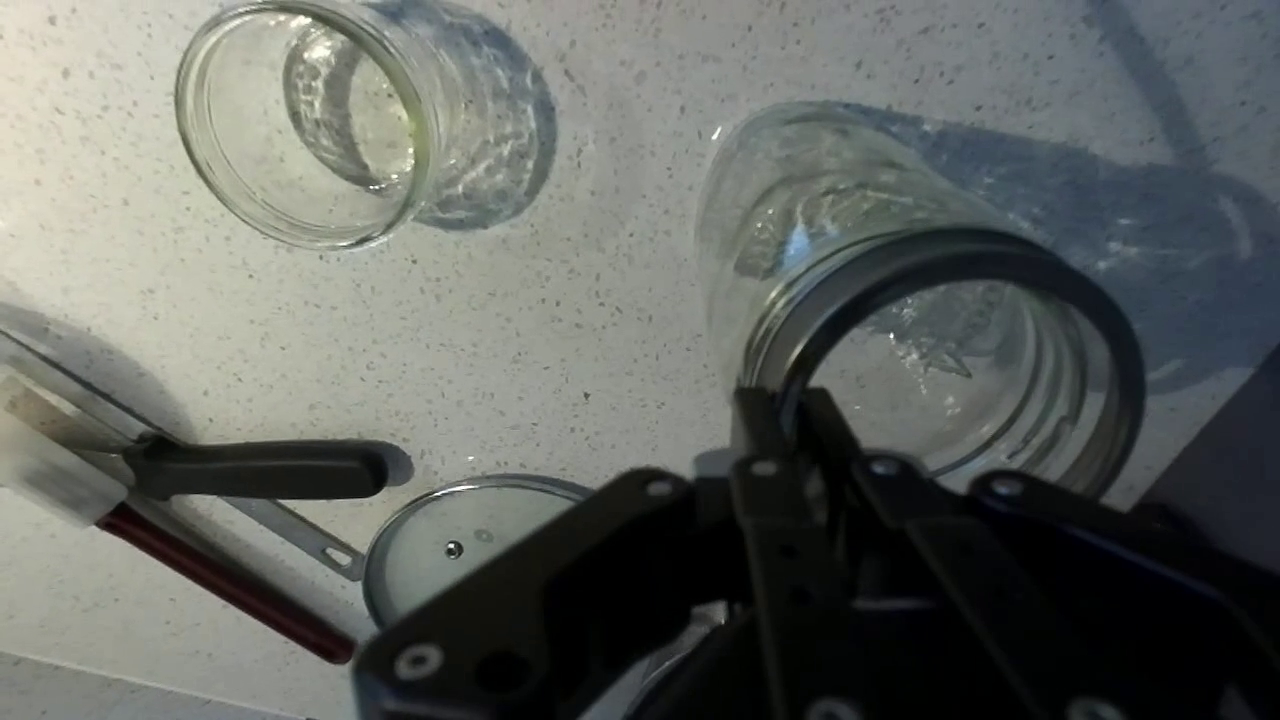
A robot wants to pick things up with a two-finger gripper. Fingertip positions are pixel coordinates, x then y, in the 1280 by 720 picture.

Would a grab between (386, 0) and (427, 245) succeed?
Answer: Yes

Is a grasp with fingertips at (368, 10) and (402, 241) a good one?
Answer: Yes

